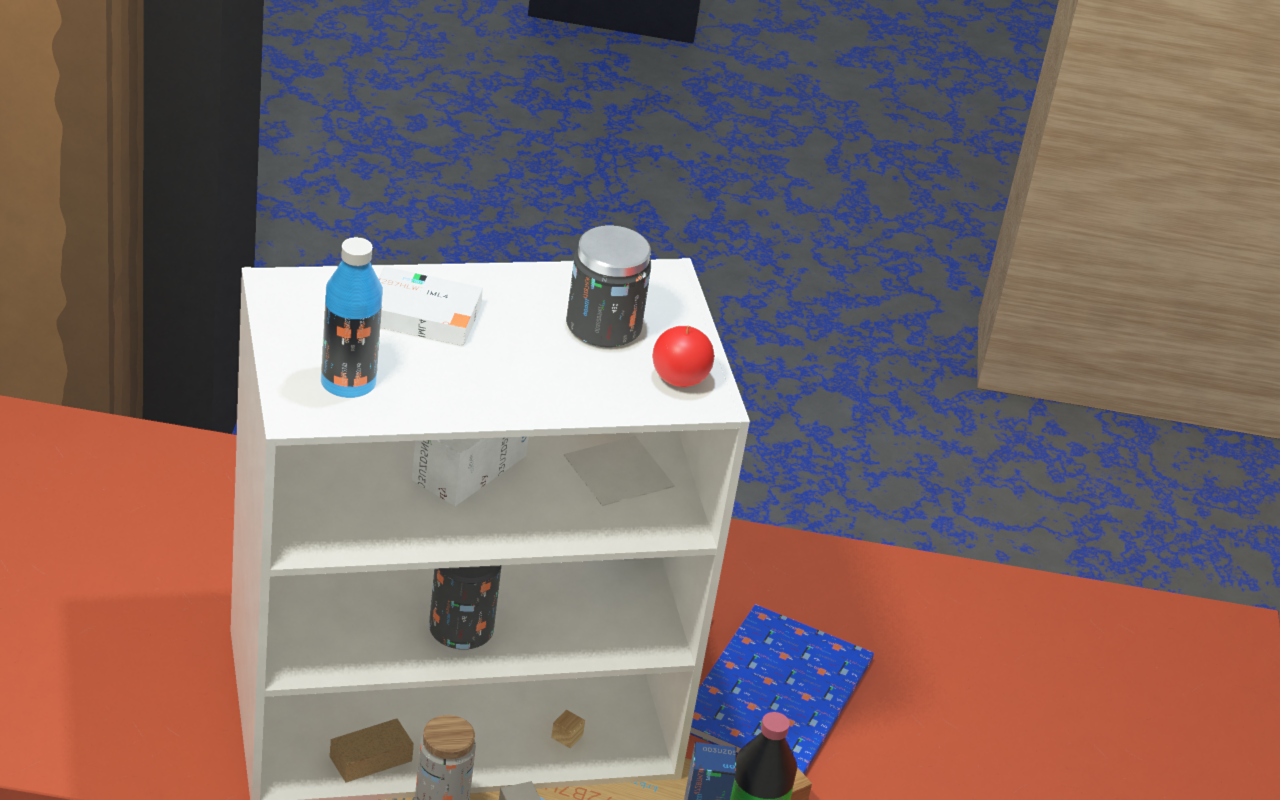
Is the bottle at (352, 323) at less than 2 meters from the camera? Answer in JSON. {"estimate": false}
Is the book at (779, 682) at less than 1.4 meters from the camera? Answer in JSON. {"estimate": false}
Is the jar at (609, 286) at less than 4.6 meters from the camera? Answer in JSON. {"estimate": true}
Is point (364, 649) at less than 4.4 meters from the camera? Answer in JSON. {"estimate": true}
Is the block at (568, 728) at less than 1.7 meters from the camera? Answer in JSON. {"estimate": false}
Is point (42, 590) at less than 7 meters from the camera? Answer in JSON. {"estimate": true}
Hey, which is nearer the camera, point (942, 314) or point (675, 626)? Answer in JSON. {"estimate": "point (675, 626)"}
depth of point (567, 759)
(in m) Roughly is fine. Answer in JSON. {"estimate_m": 3.0}
